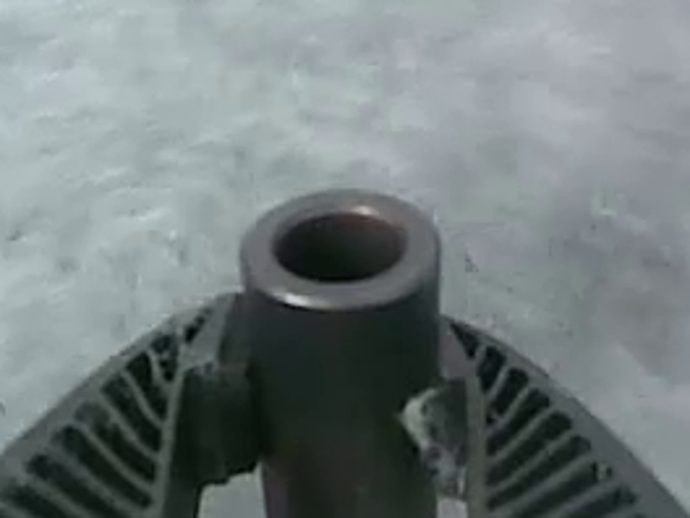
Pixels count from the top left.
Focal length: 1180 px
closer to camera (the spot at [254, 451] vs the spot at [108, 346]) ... spot at [254, 451]
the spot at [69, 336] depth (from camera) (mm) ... 281
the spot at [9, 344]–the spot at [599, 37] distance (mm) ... 165
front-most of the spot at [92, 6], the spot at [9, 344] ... spot at [9, 344]
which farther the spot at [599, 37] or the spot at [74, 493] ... spot at [599, 37]
